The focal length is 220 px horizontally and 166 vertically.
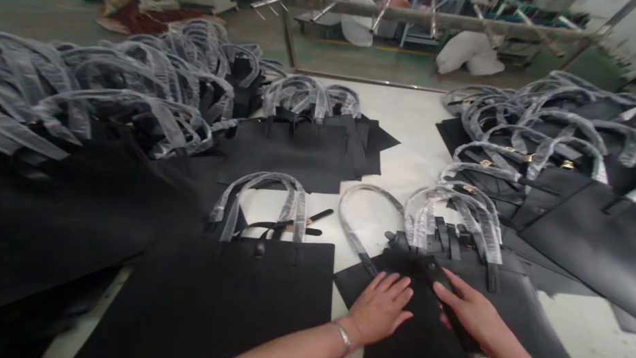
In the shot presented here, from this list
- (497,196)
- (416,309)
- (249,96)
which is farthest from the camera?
(249,96)

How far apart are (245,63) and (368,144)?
64.3cm

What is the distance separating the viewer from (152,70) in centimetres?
55.0

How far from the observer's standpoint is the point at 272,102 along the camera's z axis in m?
0.714

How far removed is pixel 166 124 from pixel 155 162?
125mm

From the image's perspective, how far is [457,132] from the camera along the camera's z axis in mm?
734

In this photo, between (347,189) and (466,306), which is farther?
(347,189)

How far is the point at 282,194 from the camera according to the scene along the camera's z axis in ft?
2.026

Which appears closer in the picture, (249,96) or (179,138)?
(179,138)

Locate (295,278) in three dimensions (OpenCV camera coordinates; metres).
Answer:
(-0.043, 0.273, 0.474)

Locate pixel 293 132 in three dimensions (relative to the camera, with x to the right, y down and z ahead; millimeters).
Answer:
(-73, -194, 677)

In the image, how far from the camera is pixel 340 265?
49.1 cm

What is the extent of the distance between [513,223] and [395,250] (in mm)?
332

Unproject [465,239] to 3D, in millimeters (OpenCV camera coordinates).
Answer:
(351, 194, 476)

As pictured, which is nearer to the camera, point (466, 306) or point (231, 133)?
point (466, 306)

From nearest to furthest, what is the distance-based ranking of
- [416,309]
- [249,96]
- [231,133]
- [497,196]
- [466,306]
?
[466,306], [416,309], [497,196], [231,133], [249,96]

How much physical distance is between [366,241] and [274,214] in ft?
0.792

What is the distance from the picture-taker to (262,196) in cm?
62.5

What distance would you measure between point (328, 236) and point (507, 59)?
12.832ft

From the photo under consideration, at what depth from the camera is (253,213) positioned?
580 mm

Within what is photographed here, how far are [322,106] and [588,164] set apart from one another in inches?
30.24

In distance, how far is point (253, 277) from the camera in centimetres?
47.7

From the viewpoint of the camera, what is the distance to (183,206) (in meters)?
0.565
